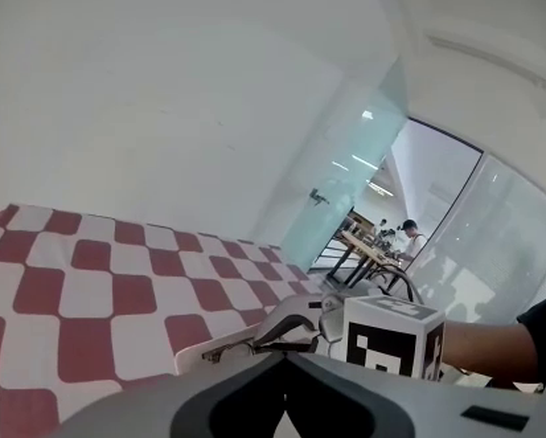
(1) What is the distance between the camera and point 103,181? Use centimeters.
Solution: 75.9
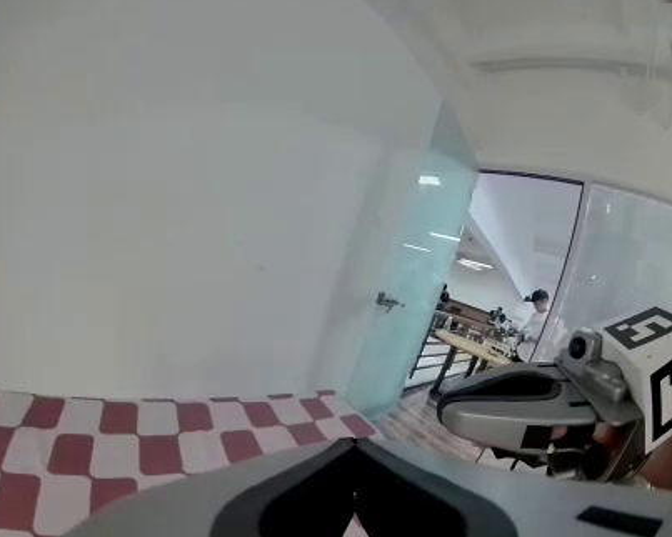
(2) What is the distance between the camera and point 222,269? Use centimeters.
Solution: 99.8
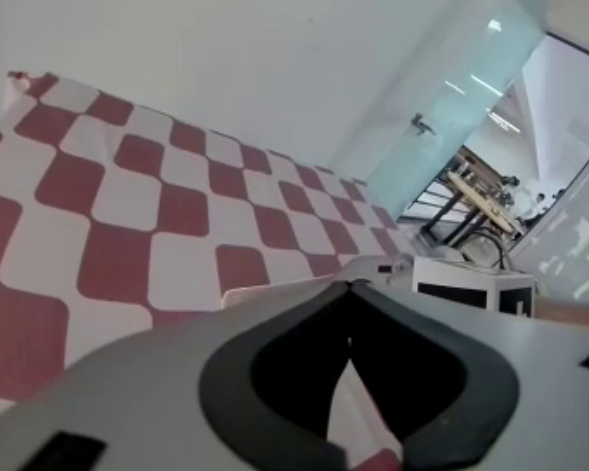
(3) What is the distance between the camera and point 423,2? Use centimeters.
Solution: 80.9
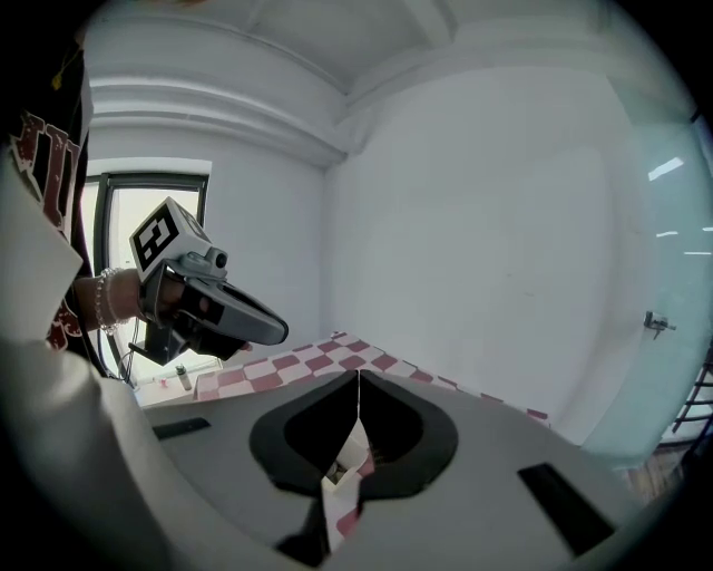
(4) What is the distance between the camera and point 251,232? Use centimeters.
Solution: 115.1
